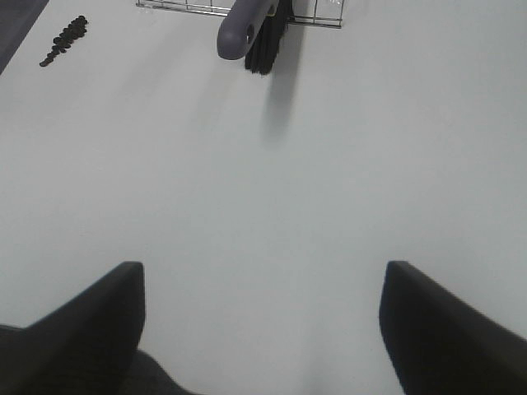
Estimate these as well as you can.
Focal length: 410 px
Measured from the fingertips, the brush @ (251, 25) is 30.5 centimetres away.
